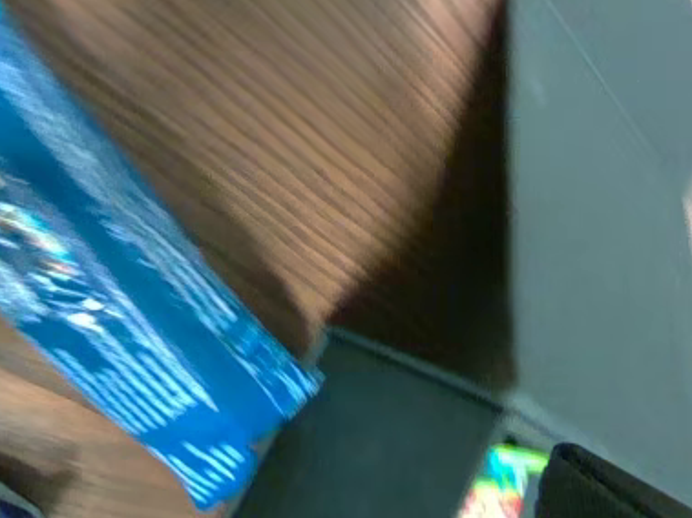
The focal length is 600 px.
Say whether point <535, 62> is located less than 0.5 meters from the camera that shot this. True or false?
True.
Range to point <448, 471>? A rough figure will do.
0.16 meters.
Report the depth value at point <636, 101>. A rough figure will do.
0.32 meters.
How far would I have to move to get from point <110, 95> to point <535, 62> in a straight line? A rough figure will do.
0.16 meters.
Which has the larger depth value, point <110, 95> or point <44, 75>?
Point <110, 95>.
